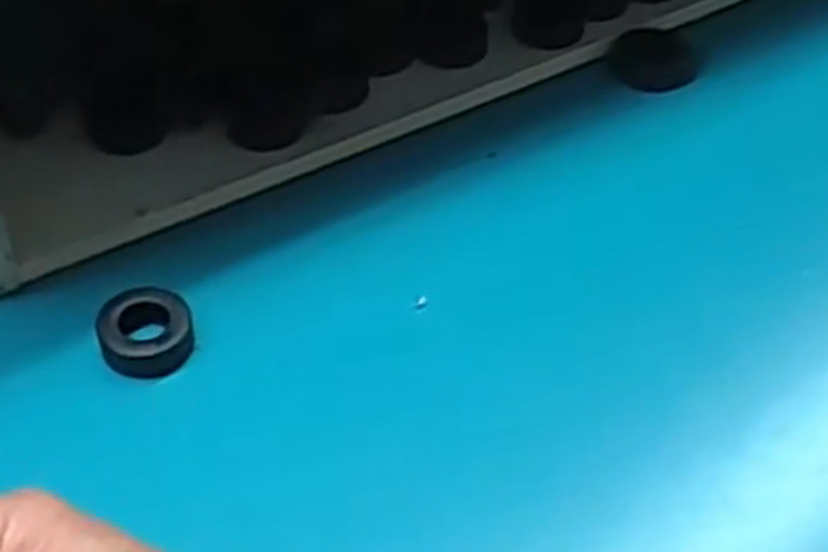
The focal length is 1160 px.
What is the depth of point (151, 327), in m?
0.464
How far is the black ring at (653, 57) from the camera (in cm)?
63.7
